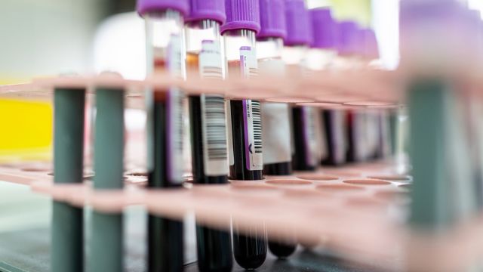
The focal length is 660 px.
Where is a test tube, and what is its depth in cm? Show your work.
Pixel: (336, 115)
Edge pixels: (329, 10), (333, 165)
Apparent size = √((333 − 329)² + (165 − 10)²) = 155 px
True size ≈ 8.1 cm
Distance = focal length × true size / apparent size = 660 × 8.1 / 155 = 34.5 cm
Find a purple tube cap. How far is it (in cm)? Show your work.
Pixel: (323, 29)
Edge pixels: (320, 8), (325, 48)
Apparent size = √((325 − 320)² + (48 − 8)²) = 40 px
True size ≈ 2.0 cm
Distance = focal length × true size / apparent size = 660 × 2.0 / 40 = 33.0 cm
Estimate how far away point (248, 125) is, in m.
0.25
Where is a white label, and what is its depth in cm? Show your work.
Pixel: (213, 112)
Edge pixels: (210, 40), (216, 174)
Apparent size = √((216 − 210)² + (174 − 40)²) = 134 px
True size ≈ 4.7 cm
Distance = focal length × true size / apparent size = 660 × 4.7 / 134 = 23.1 cm
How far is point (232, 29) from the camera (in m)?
0.25
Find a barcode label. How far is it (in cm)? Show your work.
Pixel: (175, 135)
Edge pixels: (174, 89), (175, 182)
Apparent size = √((175 − 174)² + (182 − 89)²) = 93 px
True size ≈ 3.0 cm
Distance = focal length × true size / apparent size = 660 × 3.0 / 93 = 21.3 cm
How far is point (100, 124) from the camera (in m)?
0.21
